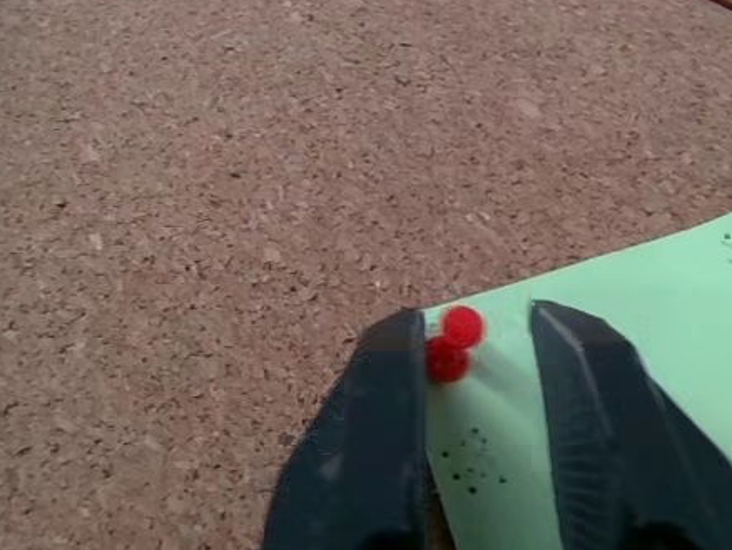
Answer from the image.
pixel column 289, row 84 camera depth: 15 centimetres
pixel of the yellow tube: Not found
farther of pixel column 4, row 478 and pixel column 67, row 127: Pixel column 67, row 127
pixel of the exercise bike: Exercise bike not found
